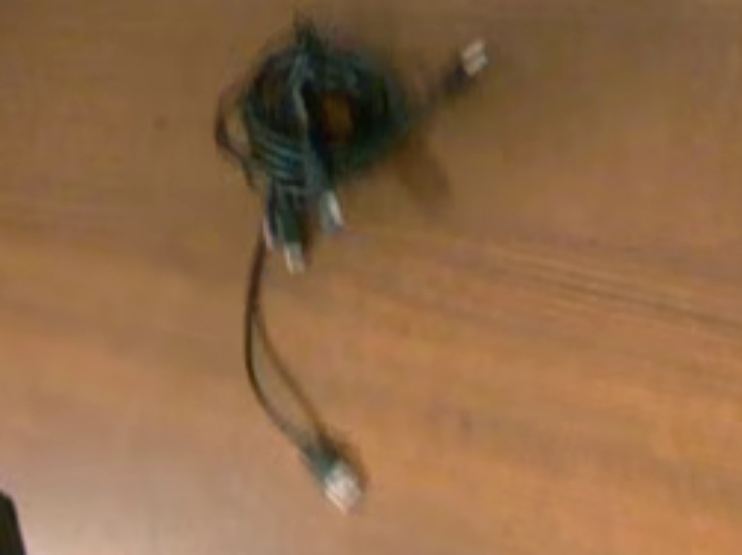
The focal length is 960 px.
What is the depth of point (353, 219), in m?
0.488
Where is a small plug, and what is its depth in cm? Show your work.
Position in the image: (329, 462)
Edges: (314, 441), (357, 504)
Apparent size = √((357 − 314)² + (504 − 441)²) = 76 px
Physical size ≈ 3.6 cm
Distance from the camera = focal length × physical size ÷ apparent size = 960 × 3.6 ÷ 76 = 45.5 cm
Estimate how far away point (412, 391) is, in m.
0.443
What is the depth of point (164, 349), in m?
0.500
